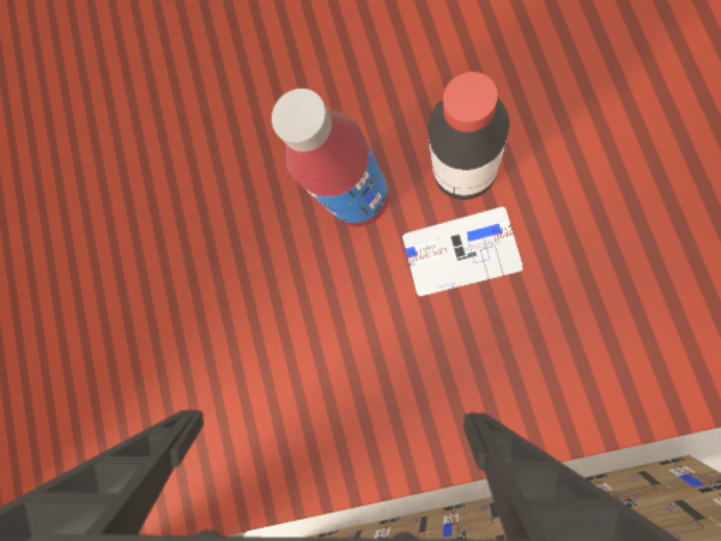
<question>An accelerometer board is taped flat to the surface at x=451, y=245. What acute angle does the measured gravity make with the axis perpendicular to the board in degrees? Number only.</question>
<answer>0</answer>
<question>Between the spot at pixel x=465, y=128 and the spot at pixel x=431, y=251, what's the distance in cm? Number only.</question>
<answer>12.7</answer>
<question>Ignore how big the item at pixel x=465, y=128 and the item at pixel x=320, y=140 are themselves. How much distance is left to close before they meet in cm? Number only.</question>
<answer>4.0</answer>
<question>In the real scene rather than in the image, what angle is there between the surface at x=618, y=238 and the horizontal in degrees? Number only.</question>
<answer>0</answer>
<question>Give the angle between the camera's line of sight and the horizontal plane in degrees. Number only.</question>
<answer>76</answer>
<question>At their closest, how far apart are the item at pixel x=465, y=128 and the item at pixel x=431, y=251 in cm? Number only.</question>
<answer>1.3</answer>
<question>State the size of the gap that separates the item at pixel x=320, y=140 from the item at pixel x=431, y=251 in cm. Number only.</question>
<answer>2.6</answer>
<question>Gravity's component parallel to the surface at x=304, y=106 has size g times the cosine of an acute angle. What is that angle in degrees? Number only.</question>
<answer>90</answer>
